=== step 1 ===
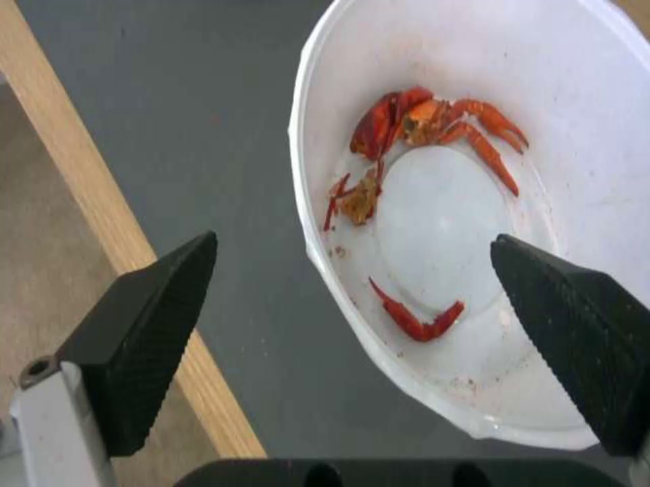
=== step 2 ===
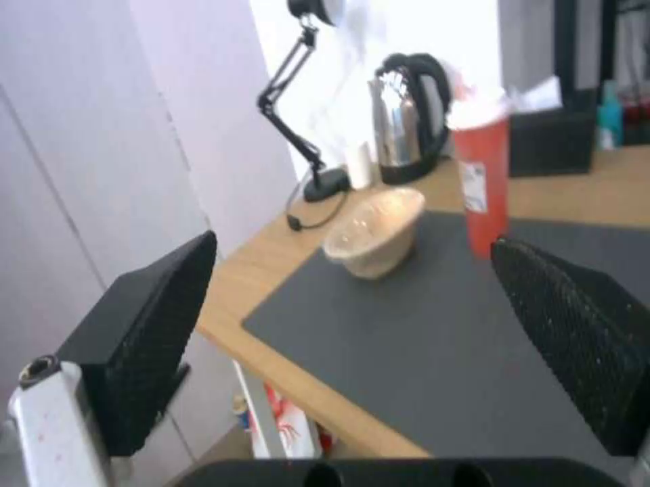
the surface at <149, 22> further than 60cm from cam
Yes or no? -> yes
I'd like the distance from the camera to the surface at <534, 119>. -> 64.9cm
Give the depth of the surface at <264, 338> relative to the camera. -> 56.3cm
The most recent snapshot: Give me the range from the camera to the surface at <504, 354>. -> 39.1cm
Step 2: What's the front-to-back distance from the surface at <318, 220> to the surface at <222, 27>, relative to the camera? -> 30.2cm
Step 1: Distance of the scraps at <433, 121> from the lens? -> 26.2cm
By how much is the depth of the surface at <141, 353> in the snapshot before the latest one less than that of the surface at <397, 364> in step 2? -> 35.7cm
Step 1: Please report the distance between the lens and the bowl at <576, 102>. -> 23.2cm
